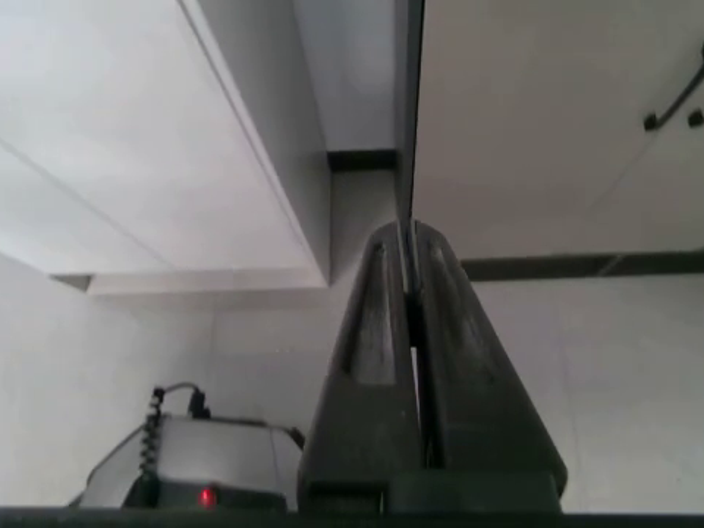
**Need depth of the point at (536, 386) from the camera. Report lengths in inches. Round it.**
Looks like 42 in.

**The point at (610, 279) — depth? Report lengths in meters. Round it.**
Around 1.09 m.

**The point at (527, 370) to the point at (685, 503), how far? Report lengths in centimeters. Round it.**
About 43 cm.

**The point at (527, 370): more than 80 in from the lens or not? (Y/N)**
N

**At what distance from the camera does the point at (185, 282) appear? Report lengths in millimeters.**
Around 1131 mm.

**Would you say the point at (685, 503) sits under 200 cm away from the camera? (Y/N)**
Y

